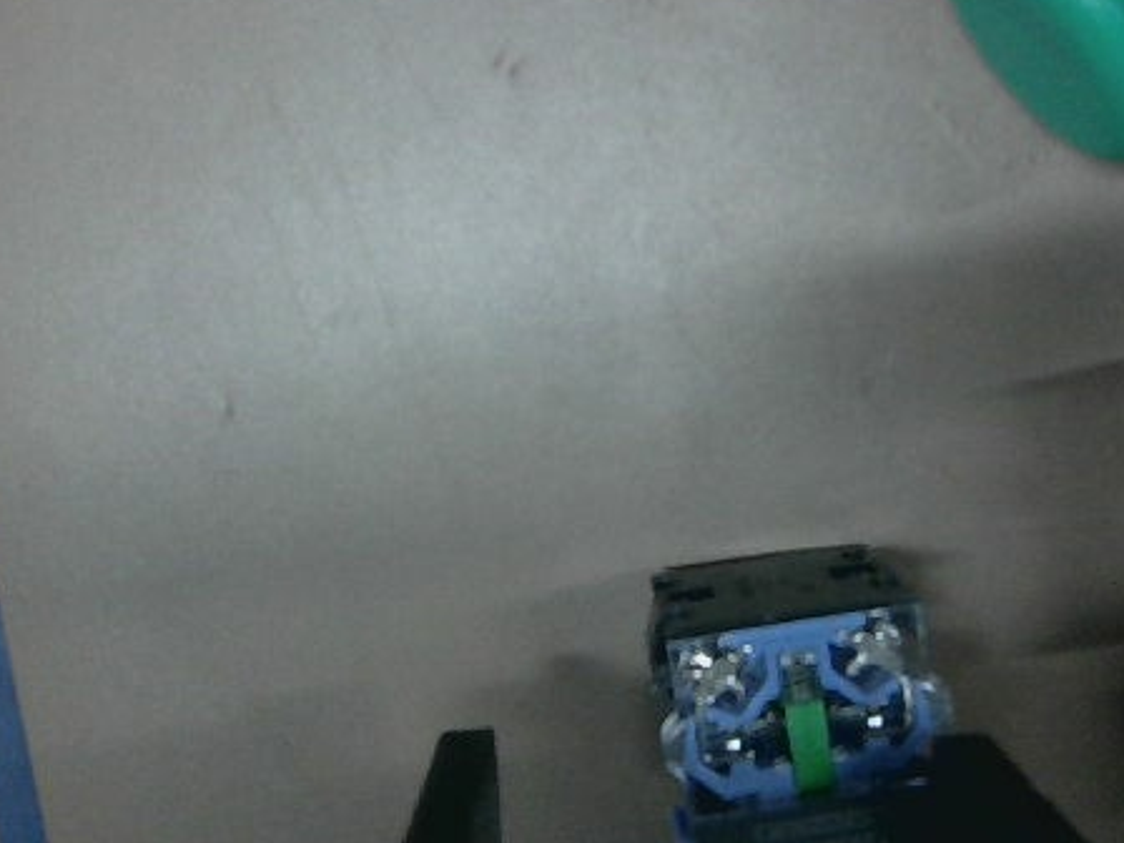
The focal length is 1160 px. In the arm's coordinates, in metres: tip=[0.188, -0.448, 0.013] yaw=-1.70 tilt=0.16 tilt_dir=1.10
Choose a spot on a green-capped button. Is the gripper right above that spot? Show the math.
Green-capped button: at (1057, 6)
Where the gripper would land: (712, 785)
Gap right in the picture ≈ 0.042 m
Gap up in the picture ≈ 0.099 m
Picture right, in the arm's axes = (cos(yaw), sin(yaw)) = (cos(-1.70), sin(-1.70)) = (-0.129, -0.992)
Picture up, in the arm's axes = (-sin(yaw), cos(yaw)) = (0.992, -0.129)
Move = gap right * picture right + gap up * picture up = 0.042 * (-0.129, -0.992) + 0.099 * (0.992, -0.129) = (0.093, -0.054) m
Goal = tip + move = (0.188, -0.448) + (0.093, -0.054) = (0.281, -0.502) m
Distance to move = sqrt(0.093^2 + (-0.054)^2) = 0.108 m
Lined up (within 0.02 m)? 0.108 >= 0.02, so no
